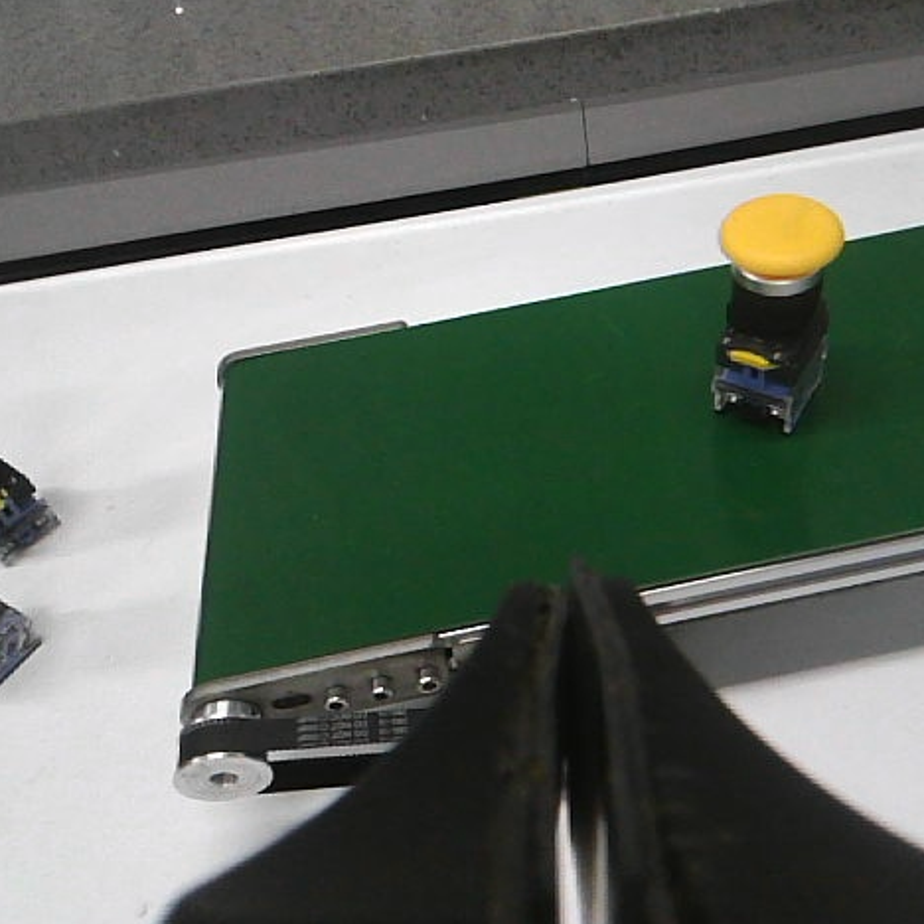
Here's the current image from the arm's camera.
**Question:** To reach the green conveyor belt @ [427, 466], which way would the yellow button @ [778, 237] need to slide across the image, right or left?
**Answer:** left

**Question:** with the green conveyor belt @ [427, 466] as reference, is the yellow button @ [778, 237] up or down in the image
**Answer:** up

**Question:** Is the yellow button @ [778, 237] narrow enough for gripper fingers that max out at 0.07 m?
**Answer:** yes

